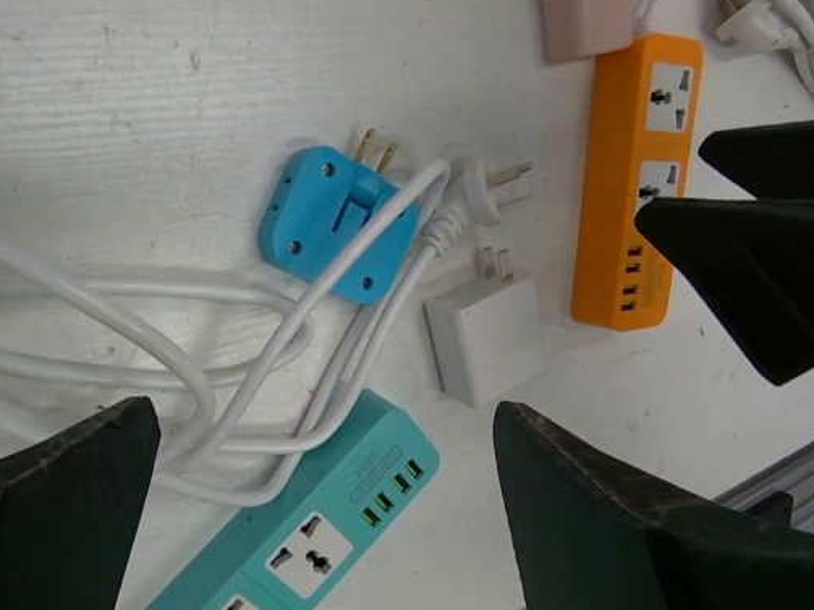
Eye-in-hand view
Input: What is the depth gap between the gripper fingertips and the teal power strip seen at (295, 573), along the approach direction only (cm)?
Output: 2.1 centimeters ahead.
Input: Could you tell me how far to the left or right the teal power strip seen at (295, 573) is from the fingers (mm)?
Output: 18 millimeters left to line up with the teal power strip seen at (295, 573).
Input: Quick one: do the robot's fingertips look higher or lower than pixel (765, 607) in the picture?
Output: In the picture, the robot's fingertips appear higher than pixel (765, 607).
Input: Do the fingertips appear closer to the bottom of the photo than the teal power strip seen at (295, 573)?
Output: No.
